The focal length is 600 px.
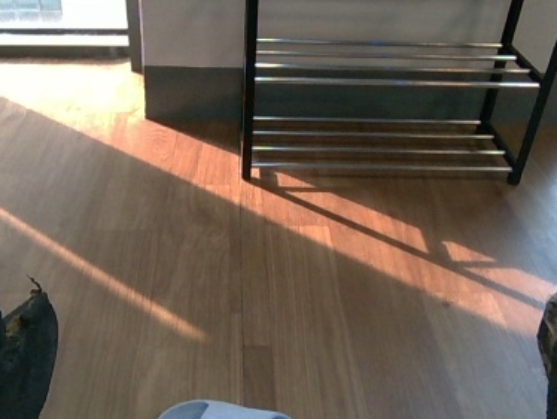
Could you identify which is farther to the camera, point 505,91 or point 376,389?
point 505,91

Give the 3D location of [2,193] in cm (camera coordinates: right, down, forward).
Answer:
(-45.8, -2.7, 95.5)

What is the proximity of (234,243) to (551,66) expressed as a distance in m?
0.667

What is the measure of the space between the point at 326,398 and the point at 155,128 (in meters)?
0.686

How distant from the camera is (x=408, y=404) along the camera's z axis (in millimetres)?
685

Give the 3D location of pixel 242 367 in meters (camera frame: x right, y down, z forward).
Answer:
(-0.044, 0.186, 0.709)

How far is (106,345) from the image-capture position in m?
0.716

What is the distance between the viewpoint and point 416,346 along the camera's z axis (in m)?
0.749

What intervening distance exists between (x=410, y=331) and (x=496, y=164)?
51.4 centimetres

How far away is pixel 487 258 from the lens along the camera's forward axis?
89.0 centimetres

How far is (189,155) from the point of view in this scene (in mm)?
1093

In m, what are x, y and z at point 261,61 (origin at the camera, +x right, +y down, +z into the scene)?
(-0.038, -0.317, 1.269)

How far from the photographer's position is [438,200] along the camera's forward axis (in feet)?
3.321

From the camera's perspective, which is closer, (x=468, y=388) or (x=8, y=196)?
(x=468, y=388)

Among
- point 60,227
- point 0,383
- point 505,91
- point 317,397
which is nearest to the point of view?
point 0,383

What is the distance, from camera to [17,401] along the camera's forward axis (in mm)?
84

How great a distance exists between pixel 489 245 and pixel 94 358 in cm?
59.1

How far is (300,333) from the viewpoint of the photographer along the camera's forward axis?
29.72 inches

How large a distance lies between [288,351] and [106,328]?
8.95 inches

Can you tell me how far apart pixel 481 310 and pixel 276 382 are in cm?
29.7

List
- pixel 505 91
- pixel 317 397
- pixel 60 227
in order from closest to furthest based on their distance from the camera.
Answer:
pixel 317 397, pixel 60 227, pixel 505 91

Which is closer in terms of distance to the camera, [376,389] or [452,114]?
[376,389]

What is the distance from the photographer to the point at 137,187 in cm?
98.7
